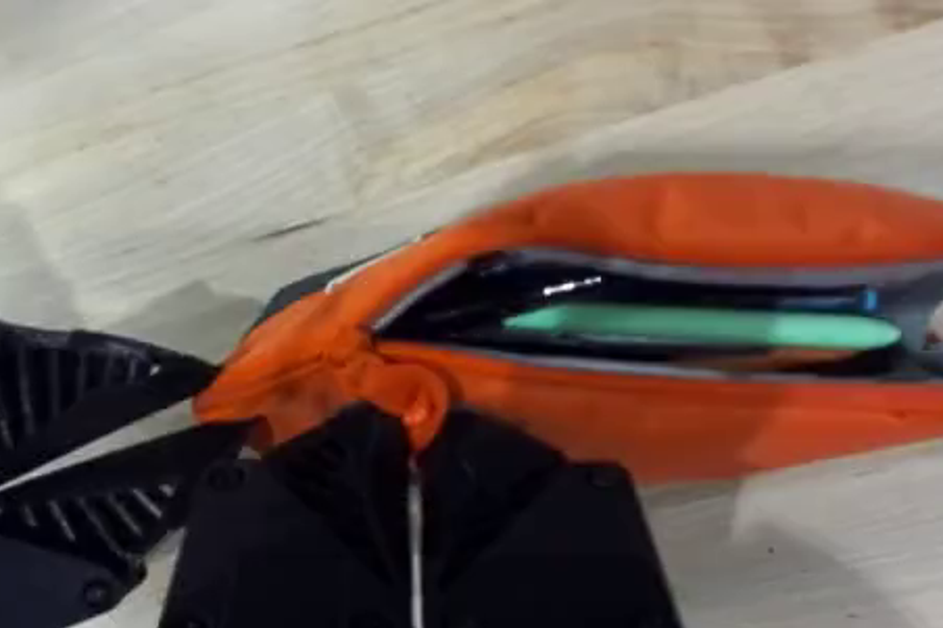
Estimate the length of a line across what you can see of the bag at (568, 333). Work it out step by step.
Real size: about 20.3 cm
Edge pixels: (233, 353), (933, 312)
Apparent size = sqrt((933 - 233)^2 + (353 - 312)^2) = 701 px
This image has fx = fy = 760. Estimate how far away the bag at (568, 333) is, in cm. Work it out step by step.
Distance from the camera = focal length * real size / apparent size = 760 * 20.3 / 701 = 22.0 cm
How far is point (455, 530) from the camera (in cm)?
13.4
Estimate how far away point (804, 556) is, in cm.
26.6
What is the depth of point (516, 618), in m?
0.112
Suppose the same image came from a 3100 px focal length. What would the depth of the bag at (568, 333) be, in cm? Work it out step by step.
Distance from the camera = focal length * real size / apparent size = 3100 * 20.3 / 701 = 89.8 cm
